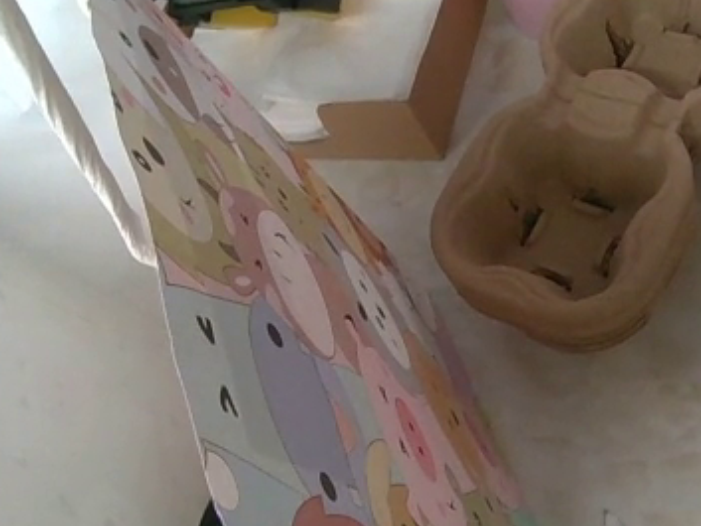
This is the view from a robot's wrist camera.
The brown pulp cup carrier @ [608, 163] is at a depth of 349 millimetres.
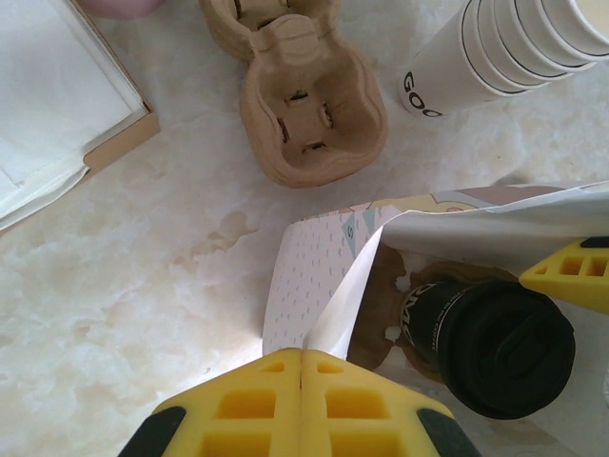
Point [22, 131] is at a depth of 251 millimetres.
